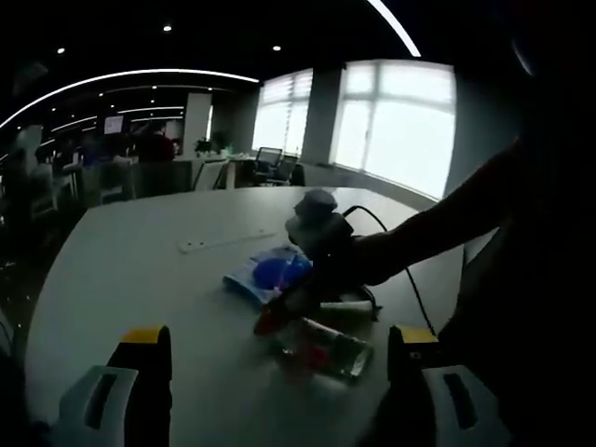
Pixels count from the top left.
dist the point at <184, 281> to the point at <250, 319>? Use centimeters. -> 16.6 cm
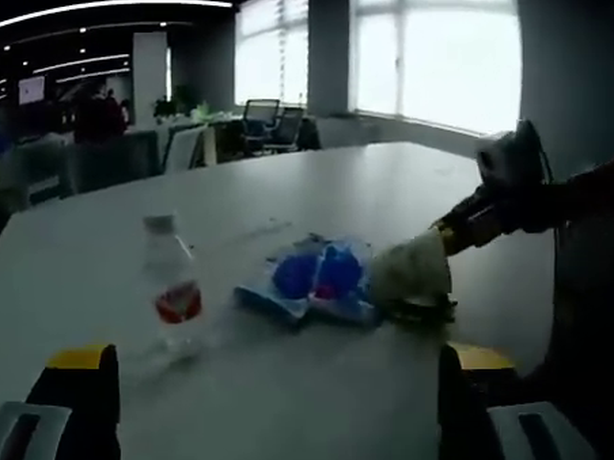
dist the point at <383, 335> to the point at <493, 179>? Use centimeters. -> 22.8 cm
